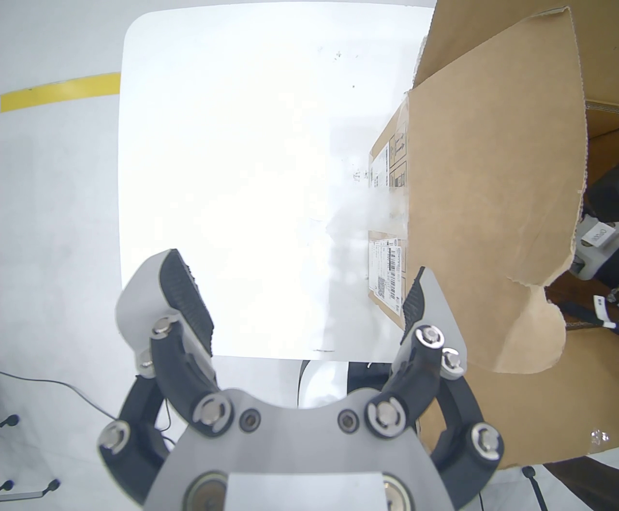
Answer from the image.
Query: Say which is more distant from the camera: pixel column 158, row 350 or pixel column 259, row 198.
Result: Pixel column 259, row 198
Query: Camera-wise, pixel column 66, row 385 or pixel column 262, row 340, which is closer?
Result: Pixel column 262, row 340
Query: what's the gap in depth from pixel column 296, row 153 to pixel column 69, row 389
A rough figure will do. Spell it out.
Result: Sixty-eight centimetres
Query: Tell me the distance from the viewpoint to pixel column 217, row 119. A rough figure will do. Spell it out.
Result: Thirty-seven centimetres
Query: I'm wondering how far pixel column 296, row 153 is from pixel column 217, row 119. A rough figure will do. Spell it out.
Result: Fourteen centimetres
Query: I want to know how far pixel column 259, row 198 is from pixel column 66, row 385. A rough figure will do. Spell it out.
Result: One hundred forty-nine centimetres
